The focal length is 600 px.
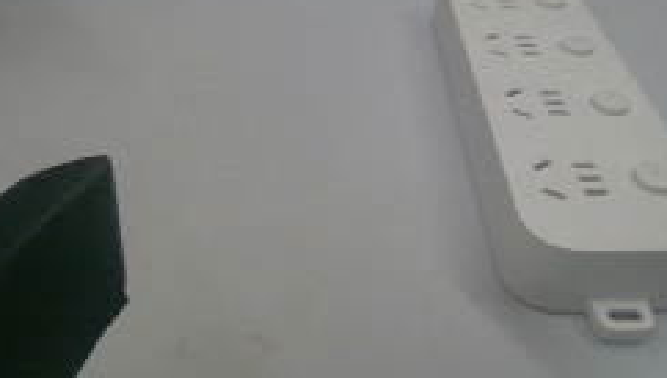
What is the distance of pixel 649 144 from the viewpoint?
0.210 metres

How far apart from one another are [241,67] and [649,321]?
0.205m

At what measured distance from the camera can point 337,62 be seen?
0.979 feet

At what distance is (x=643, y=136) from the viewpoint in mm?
213

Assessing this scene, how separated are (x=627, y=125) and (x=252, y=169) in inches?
5.65

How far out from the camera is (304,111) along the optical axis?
0.886 ft

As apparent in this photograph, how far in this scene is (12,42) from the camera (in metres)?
0.305

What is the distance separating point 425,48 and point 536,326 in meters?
0.166

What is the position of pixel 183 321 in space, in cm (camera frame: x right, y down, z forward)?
(-4.7, 4.1, 19.3)

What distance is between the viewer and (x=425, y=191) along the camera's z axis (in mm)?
236

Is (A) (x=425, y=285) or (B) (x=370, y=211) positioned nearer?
(A) (x=425, y=285)

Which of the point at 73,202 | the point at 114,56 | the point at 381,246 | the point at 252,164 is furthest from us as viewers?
the point at 114,56

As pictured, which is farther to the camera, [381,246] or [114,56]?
[114,56]

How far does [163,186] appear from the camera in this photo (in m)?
0.235

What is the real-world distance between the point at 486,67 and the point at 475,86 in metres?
0.013

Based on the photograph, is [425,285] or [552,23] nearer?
[425,285]

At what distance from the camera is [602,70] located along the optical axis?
0.244 meters

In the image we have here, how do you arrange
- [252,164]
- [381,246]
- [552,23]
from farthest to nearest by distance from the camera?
1. [552,23]
2. [252,164]
3. [381,246]

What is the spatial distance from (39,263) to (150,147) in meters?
0.187

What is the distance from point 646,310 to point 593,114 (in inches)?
2.90

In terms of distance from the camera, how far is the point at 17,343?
0.066 meters

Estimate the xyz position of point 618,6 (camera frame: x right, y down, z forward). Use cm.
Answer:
(17.0, -10.9, 34.7)

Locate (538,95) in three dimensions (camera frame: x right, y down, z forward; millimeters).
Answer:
(80, -37, 230)
